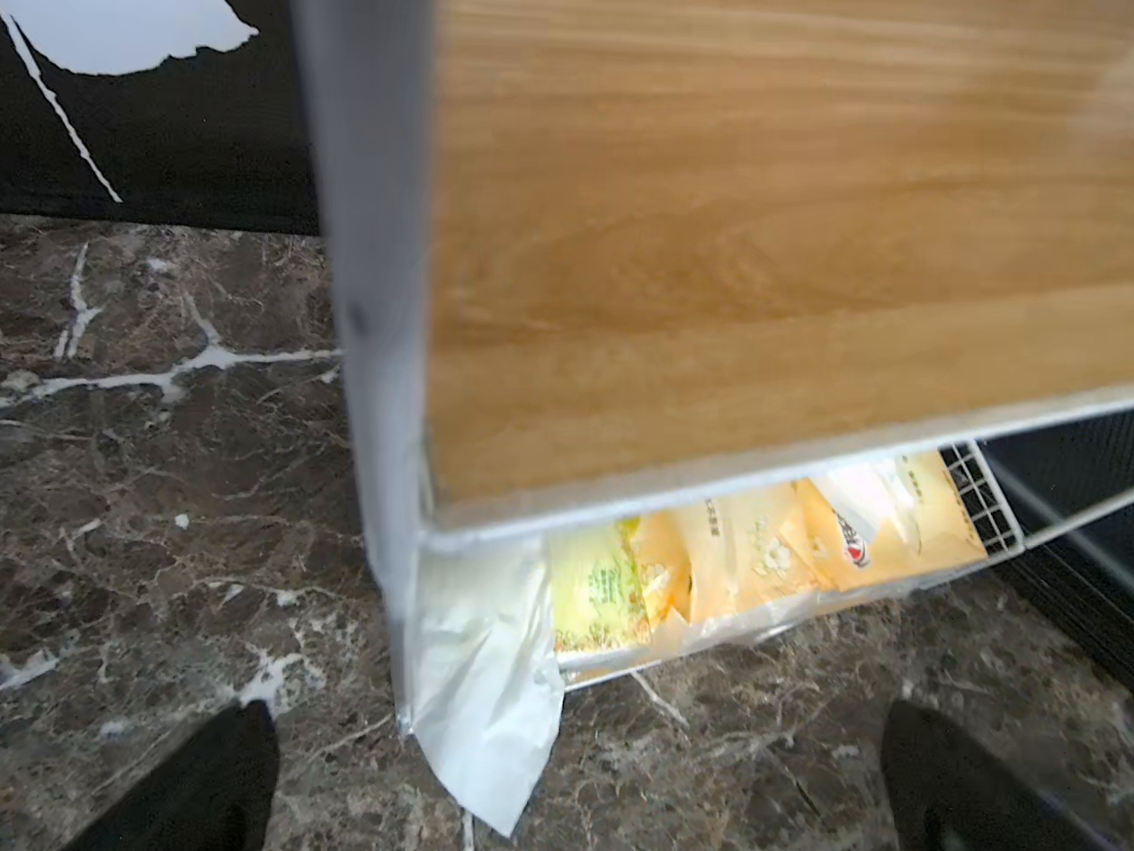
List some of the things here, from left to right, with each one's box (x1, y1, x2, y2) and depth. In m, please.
1. yellow food packet: [547, 522, 650, 652]; 0.240 m
2. yellow food packet: [673, 484, 828, 622]; 0.267 m
3. yellow food packet: [798, 452, 986, 590]; 0.295 m

